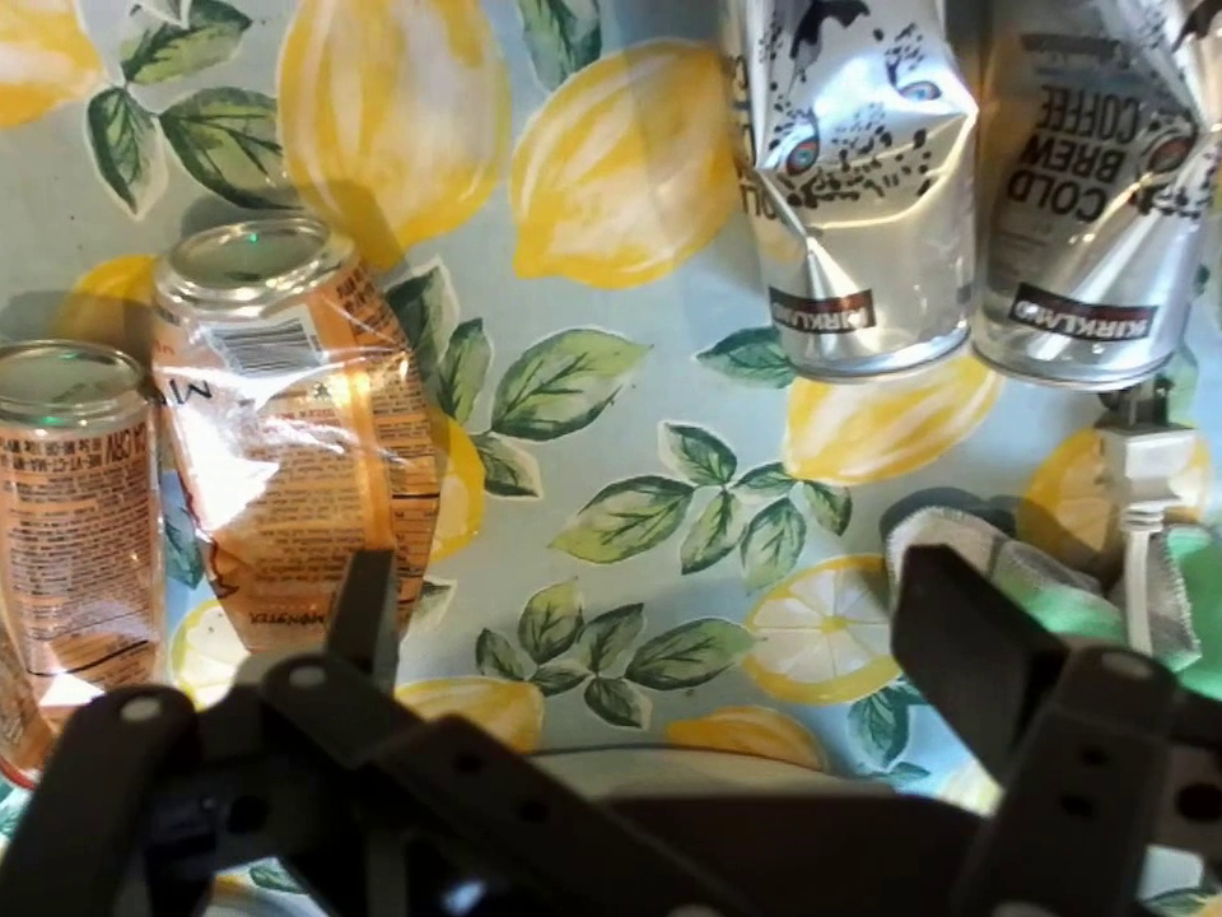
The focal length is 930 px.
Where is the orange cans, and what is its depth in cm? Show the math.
Location: (280, 459)
Endpoints: (176, 463), (421, 390)
Span in pixels = √((421 - 176)² + (463 - 390)²) = 256 px
True span ≈ 8.1 cm
Distance from the camera = focal length · true span / span in pixels = 930 · 8.1 / 256 = 29.4 cm
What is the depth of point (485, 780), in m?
0.089
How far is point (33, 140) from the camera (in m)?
0.276
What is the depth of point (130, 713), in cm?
10.4
